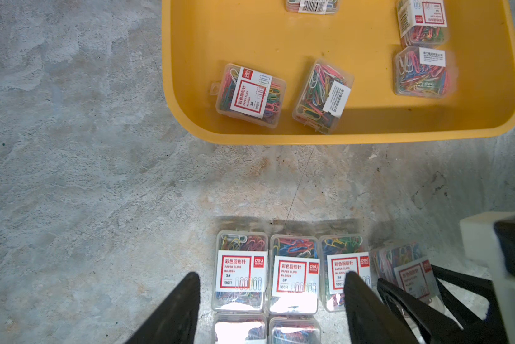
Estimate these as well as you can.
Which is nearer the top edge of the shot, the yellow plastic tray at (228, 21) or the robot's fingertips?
The yellow plastic tray at (228, 21) is nearer the top of the shot than the robot's fingertips.
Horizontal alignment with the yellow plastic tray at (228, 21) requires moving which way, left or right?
From what I can see, left.
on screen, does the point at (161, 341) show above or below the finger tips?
In the picture, the point at (161, 341) is below the finger tips.
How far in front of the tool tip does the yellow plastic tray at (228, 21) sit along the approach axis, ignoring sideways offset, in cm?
24.3 cm in the pointing direction.
